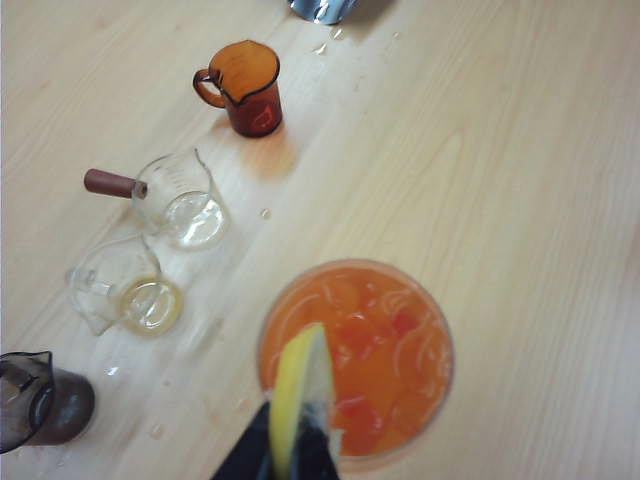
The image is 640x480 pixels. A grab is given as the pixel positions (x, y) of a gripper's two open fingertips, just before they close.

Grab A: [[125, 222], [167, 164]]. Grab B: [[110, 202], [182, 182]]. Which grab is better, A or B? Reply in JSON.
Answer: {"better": "A", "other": "finger_hits_object"}

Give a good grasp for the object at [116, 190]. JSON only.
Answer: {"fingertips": [[87, 212], [167, 162]]}

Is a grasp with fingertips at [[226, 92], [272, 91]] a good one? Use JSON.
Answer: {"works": false, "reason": "too_narrow"}

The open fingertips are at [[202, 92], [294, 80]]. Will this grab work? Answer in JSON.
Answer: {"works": true}

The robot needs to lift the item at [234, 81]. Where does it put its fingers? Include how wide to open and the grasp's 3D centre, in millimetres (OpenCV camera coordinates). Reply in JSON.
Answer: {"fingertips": [[205, 101], [293, 82]], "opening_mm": 81, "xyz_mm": [-70, -134, 407]}

